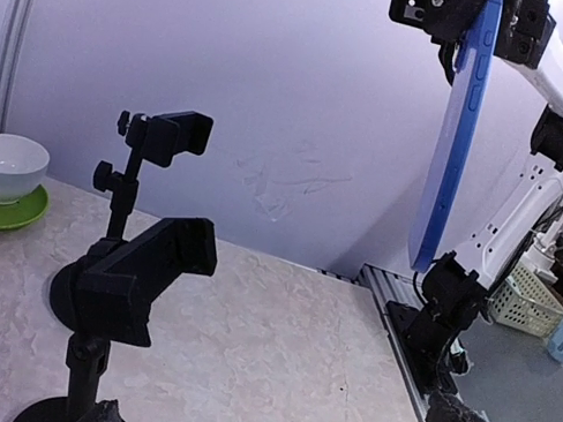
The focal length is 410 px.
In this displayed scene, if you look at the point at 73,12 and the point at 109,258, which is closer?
the point at 109,258

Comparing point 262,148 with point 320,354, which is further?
point 262,148

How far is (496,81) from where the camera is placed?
2.079ft

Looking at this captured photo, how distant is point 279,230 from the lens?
28.66 inches

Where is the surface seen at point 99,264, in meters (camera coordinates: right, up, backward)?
(-0.067, -0.019, -0.139)

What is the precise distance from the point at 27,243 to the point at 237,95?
0.38 metres

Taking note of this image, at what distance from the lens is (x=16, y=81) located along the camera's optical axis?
1.884 feet

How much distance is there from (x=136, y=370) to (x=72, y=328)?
7.7 centimetres

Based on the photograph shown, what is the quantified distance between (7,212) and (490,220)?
0.64m

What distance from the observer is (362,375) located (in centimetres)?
47.9

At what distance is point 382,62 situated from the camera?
61.5 cm

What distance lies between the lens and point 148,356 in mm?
371

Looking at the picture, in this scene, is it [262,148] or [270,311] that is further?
[262,148]

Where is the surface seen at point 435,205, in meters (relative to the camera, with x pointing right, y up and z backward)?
(0.068, 0.002, -0.171)

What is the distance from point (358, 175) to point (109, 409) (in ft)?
2.11

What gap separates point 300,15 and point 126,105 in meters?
0.31

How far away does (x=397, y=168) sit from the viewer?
693 millimetres

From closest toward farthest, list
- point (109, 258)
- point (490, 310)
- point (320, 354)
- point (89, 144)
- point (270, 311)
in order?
1. point (109, 258)
2. point (320, 354)
3. point (270, 311)
4. point (89, 144)
5. point (490, 310)

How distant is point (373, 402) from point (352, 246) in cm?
35.1

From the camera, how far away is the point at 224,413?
1.145 feet

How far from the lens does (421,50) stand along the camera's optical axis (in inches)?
23.92

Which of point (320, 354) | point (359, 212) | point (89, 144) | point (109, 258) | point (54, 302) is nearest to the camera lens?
point (109, 258)

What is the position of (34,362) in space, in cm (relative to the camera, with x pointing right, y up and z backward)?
(-22.0, -13.4, -29.9)
